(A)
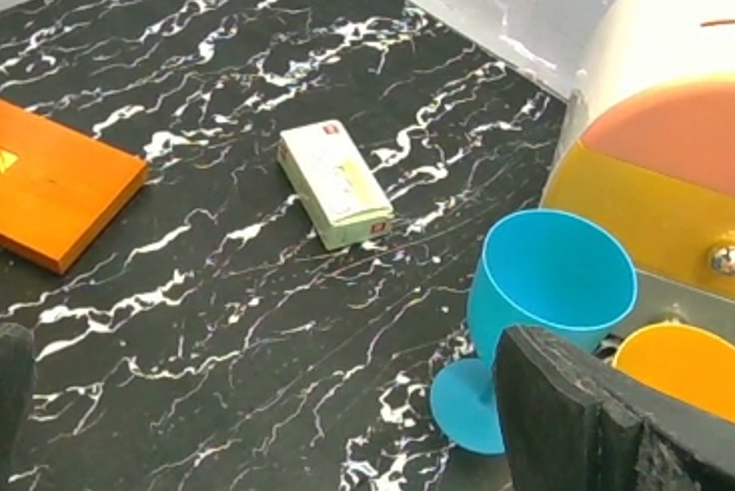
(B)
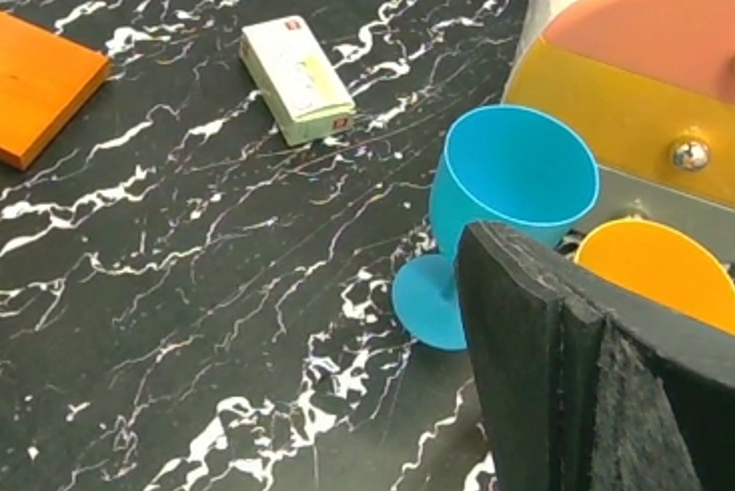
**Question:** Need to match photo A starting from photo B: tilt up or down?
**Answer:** Up

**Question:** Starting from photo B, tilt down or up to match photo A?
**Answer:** Up

